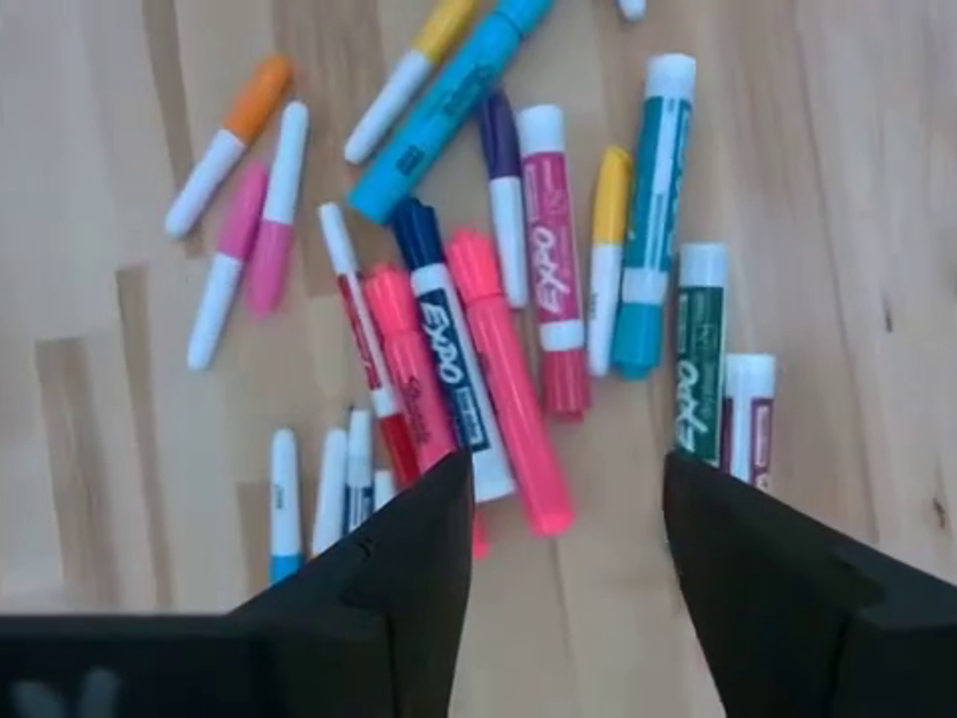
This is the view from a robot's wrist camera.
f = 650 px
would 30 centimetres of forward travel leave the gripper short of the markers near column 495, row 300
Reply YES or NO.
NO
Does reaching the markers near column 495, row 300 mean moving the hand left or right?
left
